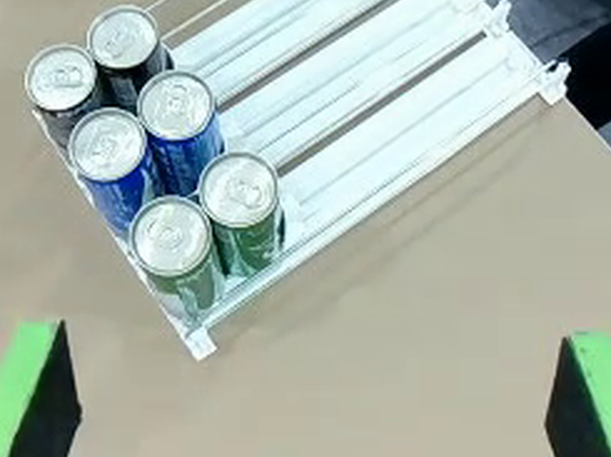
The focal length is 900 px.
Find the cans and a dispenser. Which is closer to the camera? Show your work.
Cans: pixel (155, 156), depth ~ 60.4 cm
Dispenser: pixel (362, 66), depth ~ 75.8 cm
Comparison: 60.4 < 75.8
Answer: cans
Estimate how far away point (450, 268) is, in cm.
68.7
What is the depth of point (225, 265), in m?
0.64
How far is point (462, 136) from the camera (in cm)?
73.0
